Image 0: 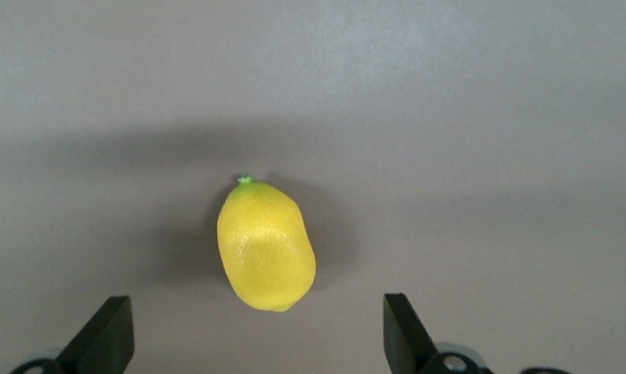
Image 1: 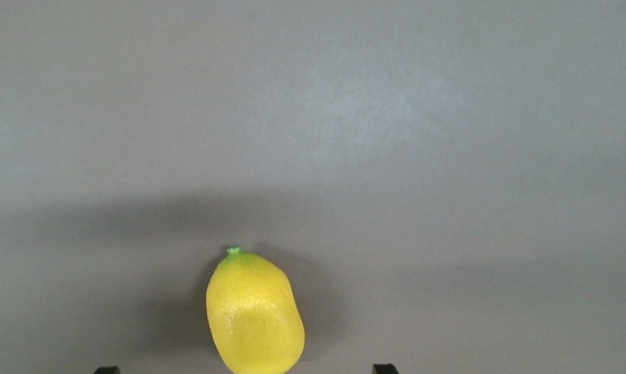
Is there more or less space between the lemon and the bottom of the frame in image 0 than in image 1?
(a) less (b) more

(b) more

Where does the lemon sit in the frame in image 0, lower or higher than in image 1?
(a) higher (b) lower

(a) higher

